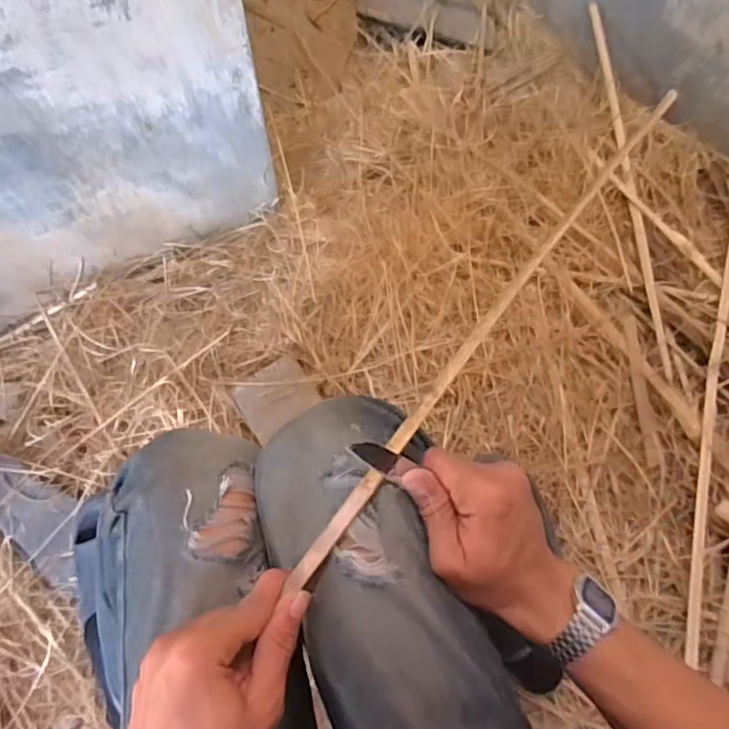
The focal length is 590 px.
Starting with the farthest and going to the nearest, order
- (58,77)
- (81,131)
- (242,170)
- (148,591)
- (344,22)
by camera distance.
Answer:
1. (344,22)
2. (242,170)
3. (81,131)
4. (58,77)
5. (148,591)

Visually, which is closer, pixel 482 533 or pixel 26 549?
pixel 482 533

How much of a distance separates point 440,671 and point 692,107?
40.53 inches

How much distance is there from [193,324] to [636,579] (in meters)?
0.721

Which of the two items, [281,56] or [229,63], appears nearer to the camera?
[229,63]

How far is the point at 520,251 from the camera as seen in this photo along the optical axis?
0.929 meters

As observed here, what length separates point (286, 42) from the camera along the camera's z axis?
47.46 inches

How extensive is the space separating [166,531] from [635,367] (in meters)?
0.694

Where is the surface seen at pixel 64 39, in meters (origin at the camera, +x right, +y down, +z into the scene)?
(-0.310, -0.337, 0.606)

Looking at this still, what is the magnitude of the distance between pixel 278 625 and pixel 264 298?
0.645 metres

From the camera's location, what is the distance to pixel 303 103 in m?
1.124

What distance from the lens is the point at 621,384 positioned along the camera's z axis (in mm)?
849

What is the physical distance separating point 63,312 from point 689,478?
0.944 meters

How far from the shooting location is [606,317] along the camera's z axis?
0.861 m

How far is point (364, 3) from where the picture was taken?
1.166m

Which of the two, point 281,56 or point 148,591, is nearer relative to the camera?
point 148,591

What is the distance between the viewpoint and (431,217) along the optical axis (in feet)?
3.074

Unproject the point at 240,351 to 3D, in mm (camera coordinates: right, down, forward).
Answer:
(-192, -21, 908)

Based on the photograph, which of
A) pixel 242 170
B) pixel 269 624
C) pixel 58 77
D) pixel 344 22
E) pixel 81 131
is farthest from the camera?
pixel 344 22

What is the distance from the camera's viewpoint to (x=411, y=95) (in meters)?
1.101

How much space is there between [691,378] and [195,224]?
31.19 inches

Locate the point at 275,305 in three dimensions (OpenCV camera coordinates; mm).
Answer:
(-136, -89, 891)

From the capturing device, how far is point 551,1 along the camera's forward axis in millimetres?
1188
